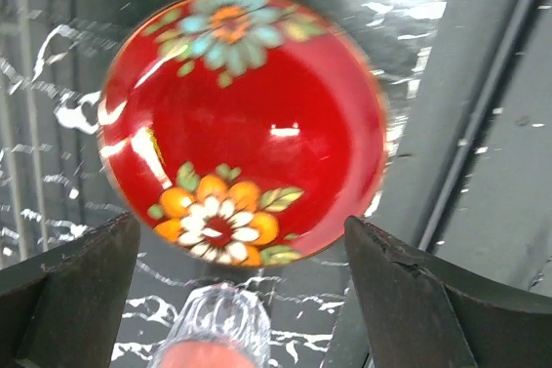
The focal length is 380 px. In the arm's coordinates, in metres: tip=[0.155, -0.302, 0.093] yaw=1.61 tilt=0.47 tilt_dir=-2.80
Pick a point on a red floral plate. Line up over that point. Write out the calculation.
Red floral plate: at (242, 121)
Where the gripper would land: (264, 153)
Error right in the picture ≈ -0.012 m
Error up in the picture ≈ 0.018 m
Picture right, in the arm's axes = (cos(yaw), sin(yaw)) = (cos(1.61), sin(1.61)) = (-0.039, 0.999)
Picture up, in the arm's axes = (-sin(yaw), cos(yaw)) = (-0.999, -0.039)
Move = error right × picture right + error up × picture up = -0.012 × (-0.039, 0.999) + 0.018 × (-0.999, -0.039) = (-0.018, -0.013) m
New position = tip + move = (0.155, -0.302) + (-0.018, -0.013) = (0.137, -0.315) m
Distance to move = √((-0.018)² + (-0.013)²) = 0.022 m
Lined up before the move (within 0.02 m)? 0.022 ≥ 0.02, so no
